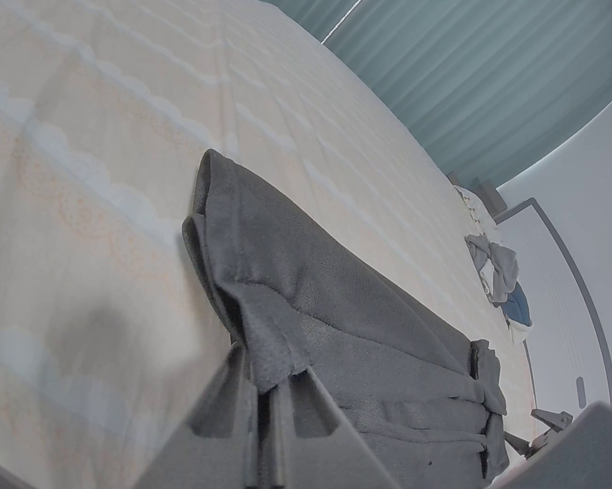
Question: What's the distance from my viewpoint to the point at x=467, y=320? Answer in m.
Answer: 0.40 m

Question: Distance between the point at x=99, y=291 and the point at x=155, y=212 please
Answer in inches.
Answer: 2 in

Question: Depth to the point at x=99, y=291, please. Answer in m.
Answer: 0.07 m

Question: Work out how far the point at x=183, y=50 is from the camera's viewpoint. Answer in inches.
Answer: 7 in

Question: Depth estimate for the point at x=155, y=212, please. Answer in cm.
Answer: 10 cm

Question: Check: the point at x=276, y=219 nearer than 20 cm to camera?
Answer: Yes

